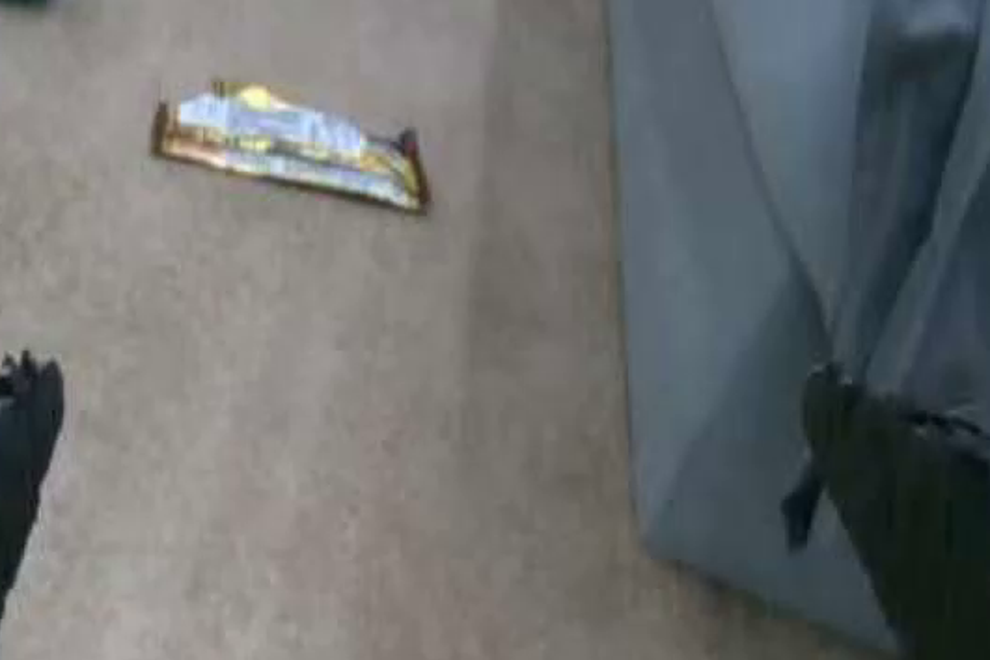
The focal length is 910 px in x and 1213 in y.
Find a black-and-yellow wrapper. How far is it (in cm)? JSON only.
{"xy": [239, 127], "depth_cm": 68.7}
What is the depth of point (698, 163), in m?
0.567
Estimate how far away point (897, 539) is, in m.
0.107
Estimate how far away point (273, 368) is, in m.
0.565
